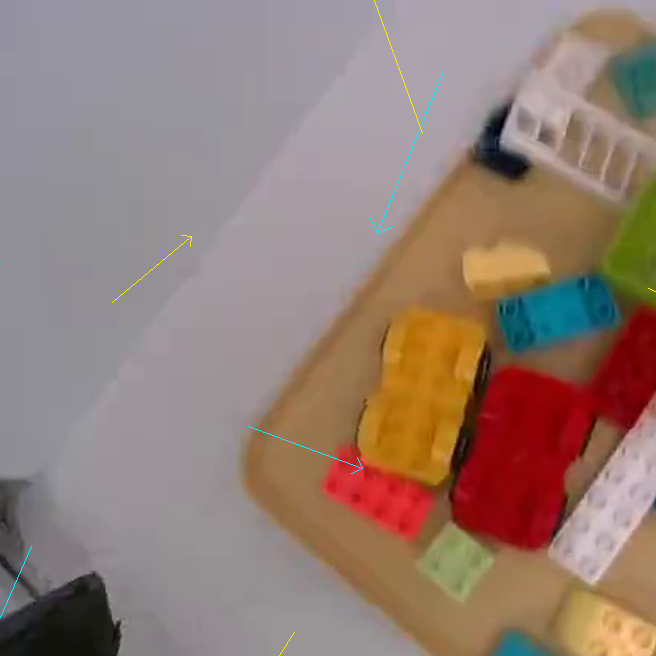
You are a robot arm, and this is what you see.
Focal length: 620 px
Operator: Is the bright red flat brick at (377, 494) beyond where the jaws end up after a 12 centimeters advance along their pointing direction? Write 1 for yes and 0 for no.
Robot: 1
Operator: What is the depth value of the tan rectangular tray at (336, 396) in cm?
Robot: 39 centimeters.
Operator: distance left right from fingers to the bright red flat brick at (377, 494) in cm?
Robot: Left: 2 centimeters.
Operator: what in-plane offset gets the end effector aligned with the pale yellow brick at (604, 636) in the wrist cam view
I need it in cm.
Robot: Right: 10 centimeters, down: 19 centimeters.
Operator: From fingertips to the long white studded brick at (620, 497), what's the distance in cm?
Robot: 27 centimeters.
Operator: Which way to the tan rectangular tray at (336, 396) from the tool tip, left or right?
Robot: Left.
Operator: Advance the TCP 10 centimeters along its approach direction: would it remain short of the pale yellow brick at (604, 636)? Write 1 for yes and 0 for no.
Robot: 1
